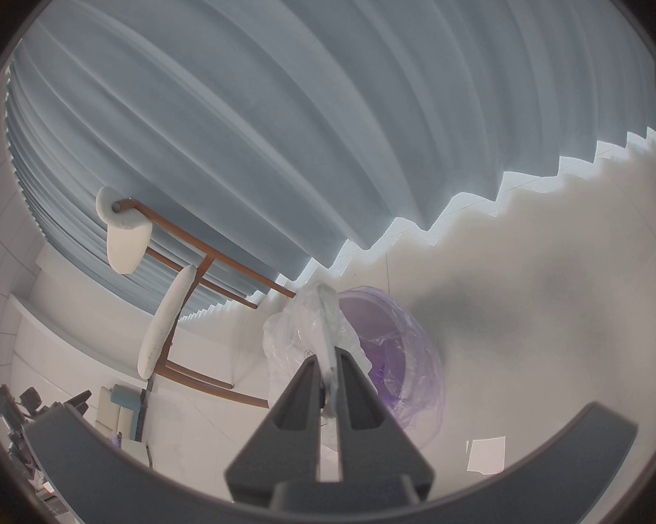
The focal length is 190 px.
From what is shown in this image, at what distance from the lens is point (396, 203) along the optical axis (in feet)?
1.806

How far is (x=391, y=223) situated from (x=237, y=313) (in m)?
1.027

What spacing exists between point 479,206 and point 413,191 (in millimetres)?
251

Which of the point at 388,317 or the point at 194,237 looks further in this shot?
the point at 194,237

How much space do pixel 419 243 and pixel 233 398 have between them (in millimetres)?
731

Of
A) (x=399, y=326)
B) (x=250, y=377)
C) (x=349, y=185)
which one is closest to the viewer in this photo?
(x=399, y=326)

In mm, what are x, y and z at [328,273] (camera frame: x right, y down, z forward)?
(-1, 47, 757)

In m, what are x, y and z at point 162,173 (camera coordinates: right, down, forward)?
(-0.531, -0.278, 0.452)

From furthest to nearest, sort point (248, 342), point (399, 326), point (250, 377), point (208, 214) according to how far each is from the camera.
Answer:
point (248, 342)
point (250, 377)
point (208, 214)
point (399, 326)

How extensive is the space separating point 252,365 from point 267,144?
85.6 cm

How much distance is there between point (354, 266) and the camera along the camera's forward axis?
0.683 m

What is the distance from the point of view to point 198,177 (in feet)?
1.703

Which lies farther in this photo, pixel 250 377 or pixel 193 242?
pixel 250 377

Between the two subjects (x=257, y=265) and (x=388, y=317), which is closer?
(x=388, y=317)

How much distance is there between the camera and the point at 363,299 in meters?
0.287

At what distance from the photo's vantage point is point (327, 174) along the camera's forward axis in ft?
1.495

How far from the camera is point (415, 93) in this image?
0.307m

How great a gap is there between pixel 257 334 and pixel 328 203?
28.42 inches

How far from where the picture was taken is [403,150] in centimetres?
35.7

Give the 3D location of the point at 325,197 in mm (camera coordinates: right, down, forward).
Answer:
(-7, -169, 478)

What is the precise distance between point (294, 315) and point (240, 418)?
89.2cm

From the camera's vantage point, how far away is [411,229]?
0.597 metres

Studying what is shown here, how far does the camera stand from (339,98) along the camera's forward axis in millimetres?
327
